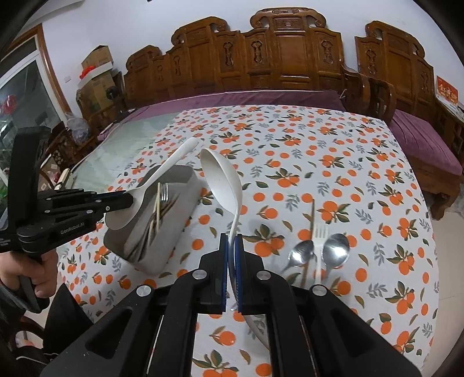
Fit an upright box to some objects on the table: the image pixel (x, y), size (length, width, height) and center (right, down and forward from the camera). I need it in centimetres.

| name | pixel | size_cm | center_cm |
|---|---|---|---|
| metal spoon | [336, 250] | [4.5, 4.3, 2.1] | [14.8, 8.9, 21.1] |
| metal spoon | [301, 253] | [5.0, 3.0, 1.8] | [9.1, 9.3, 22.5] |

